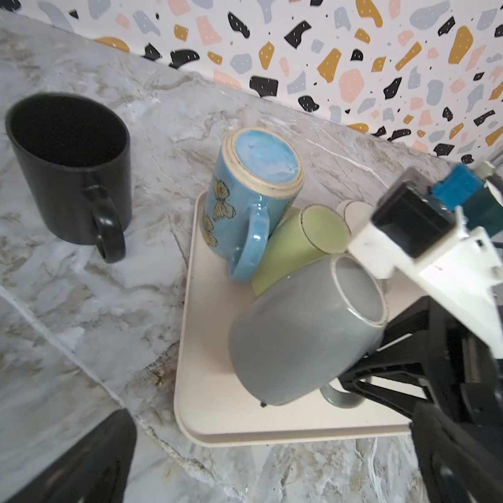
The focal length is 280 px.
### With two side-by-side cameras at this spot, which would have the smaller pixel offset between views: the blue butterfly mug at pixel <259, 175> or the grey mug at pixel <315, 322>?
The blue butterfly mug.

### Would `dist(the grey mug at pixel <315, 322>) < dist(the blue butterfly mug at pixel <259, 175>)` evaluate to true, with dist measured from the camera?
Yes.

